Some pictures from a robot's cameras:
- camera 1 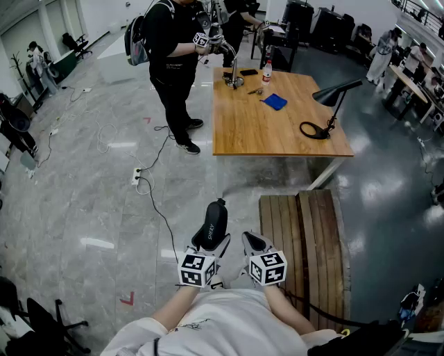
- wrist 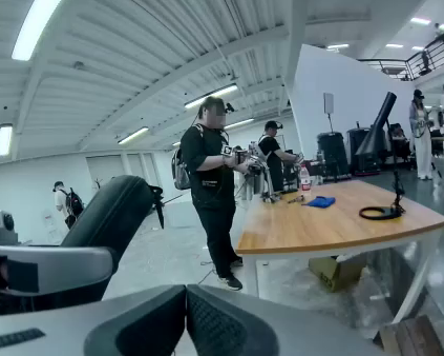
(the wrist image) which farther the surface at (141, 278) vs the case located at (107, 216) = the surface at (141, 278)
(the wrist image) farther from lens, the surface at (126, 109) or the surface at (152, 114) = the surface at (152, 114)
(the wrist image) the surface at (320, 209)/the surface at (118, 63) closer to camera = the surface at (320, 209)
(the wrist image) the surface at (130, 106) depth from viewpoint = 2.77 meters
